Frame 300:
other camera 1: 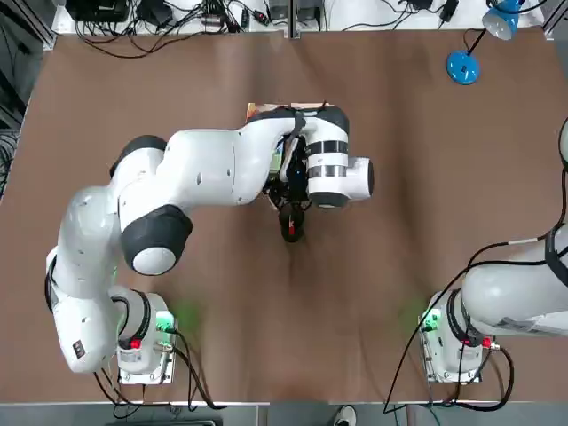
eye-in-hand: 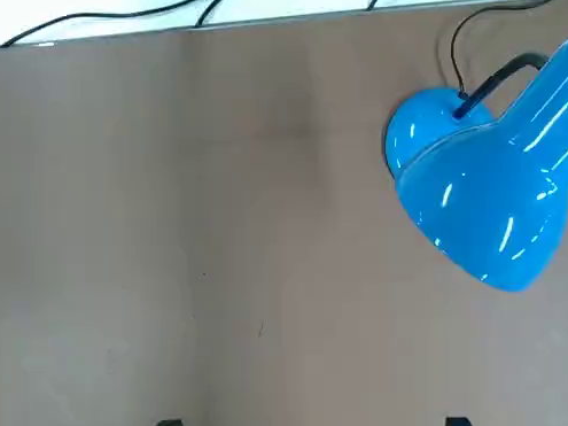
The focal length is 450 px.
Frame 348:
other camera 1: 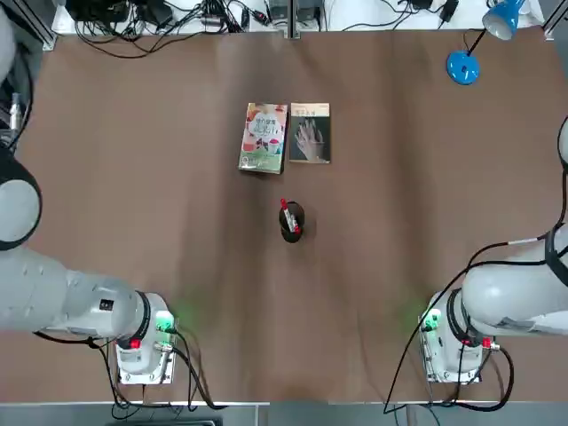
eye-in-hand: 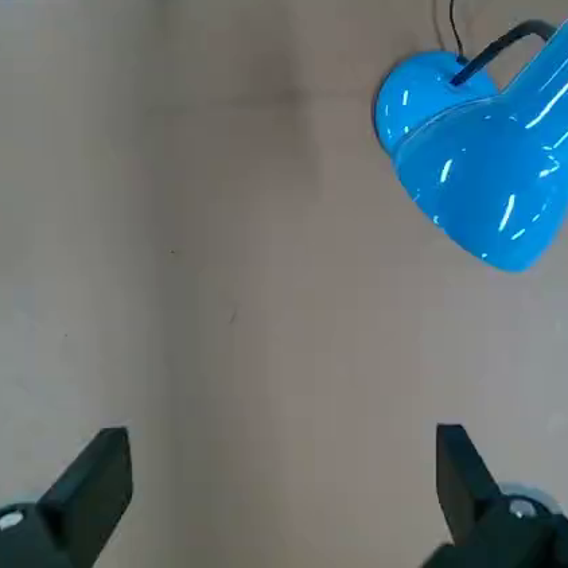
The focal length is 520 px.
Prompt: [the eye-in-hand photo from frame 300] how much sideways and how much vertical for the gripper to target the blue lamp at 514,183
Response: right 96 mm, up 88 mm

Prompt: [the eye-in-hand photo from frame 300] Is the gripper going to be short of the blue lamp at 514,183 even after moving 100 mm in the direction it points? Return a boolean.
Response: false

